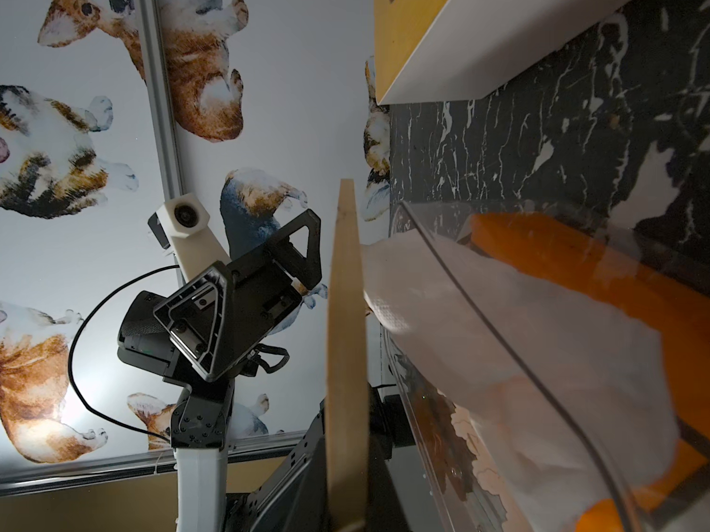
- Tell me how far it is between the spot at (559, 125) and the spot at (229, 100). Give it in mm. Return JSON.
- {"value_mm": 575}
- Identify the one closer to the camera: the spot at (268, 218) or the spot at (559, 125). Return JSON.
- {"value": "spot at (559, 125)"}
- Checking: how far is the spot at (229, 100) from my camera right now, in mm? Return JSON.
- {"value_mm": 598}
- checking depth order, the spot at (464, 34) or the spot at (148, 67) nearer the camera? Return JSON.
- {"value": "spot at (464, 34)"}
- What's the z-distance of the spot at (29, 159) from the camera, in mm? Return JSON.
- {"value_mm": 567}
